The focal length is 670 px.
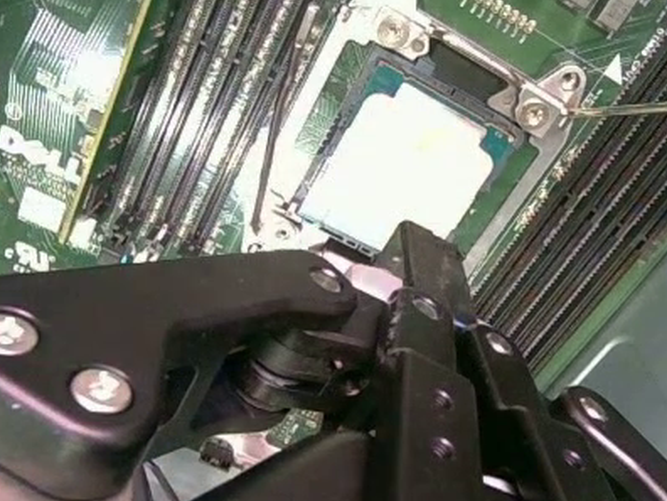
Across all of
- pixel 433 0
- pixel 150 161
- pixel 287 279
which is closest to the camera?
pixel 287 279

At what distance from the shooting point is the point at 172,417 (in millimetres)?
95

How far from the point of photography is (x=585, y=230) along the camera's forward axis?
0.692 feet

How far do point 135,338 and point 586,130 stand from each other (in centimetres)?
16.5

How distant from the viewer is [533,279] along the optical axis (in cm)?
22.0

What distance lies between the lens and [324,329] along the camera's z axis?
0.11m

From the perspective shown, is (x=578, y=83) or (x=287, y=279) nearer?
(x=287, y=279)

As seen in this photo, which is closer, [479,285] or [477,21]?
[477,21]

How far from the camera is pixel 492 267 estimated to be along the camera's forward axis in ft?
0.73

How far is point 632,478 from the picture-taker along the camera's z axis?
0.10 meters

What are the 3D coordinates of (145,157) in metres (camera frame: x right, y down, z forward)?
(-0.057, -0.028, 0.210)

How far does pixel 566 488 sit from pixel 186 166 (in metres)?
0.16

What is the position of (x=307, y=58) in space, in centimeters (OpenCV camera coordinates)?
(-0.7, -5.5, 19.6)

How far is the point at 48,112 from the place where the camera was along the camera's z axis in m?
0.21

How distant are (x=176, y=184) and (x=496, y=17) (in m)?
0.11

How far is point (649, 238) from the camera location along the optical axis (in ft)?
0.69

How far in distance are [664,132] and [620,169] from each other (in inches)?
0.64

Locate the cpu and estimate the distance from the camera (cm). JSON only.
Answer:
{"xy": [401, 161], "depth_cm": 20.0}
